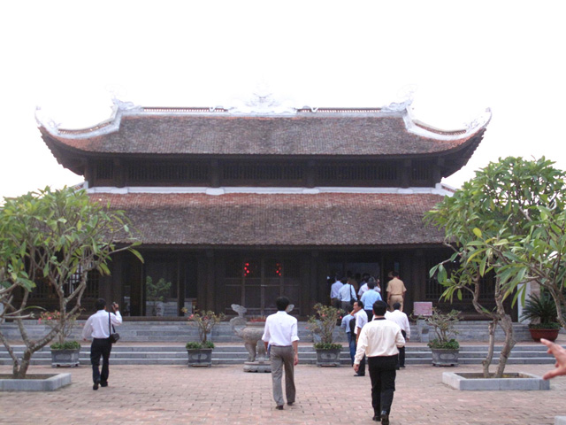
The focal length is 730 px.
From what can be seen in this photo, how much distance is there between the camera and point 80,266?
22.5m

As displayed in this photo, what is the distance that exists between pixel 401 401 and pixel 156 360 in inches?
304

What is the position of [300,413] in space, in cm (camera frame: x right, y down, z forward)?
(22, 256, 927)

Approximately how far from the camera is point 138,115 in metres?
26.5

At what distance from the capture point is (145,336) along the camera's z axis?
20.7m

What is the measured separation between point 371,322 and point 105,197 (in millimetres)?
16305

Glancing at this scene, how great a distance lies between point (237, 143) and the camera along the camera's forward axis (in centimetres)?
2436

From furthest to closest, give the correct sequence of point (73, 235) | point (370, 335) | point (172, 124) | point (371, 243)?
1. point (172, 124)
2. point (371, 243)
3. point (73, 235)
4. point (370, 335)

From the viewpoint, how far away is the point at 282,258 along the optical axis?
76.6 feet

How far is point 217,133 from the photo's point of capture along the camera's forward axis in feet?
82.8

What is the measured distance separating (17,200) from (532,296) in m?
15.4

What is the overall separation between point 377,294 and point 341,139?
382 inches

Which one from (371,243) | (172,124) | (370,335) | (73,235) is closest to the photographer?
(370,335)

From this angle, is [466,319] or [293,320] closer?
[293,320]

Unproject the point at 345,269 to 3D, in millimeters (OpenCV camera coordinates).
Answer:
(2056, 1881, 23969)

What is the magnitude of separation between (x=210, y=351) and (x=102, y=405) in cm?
589

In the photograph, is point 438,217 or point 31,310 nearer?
point 438,217

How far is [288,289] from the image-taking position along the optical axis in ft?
76.6

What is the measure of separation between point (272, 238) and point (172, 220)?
3.27 meters

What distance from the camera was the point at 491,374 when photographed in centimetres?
1251

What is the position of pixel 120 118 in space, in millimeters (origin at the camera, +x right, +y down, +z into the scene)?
(-5783, -3356, 25906)

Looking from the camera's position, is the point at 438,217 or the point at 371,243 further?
the point at 371,243

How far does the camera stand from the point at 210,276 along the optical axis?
2278cm
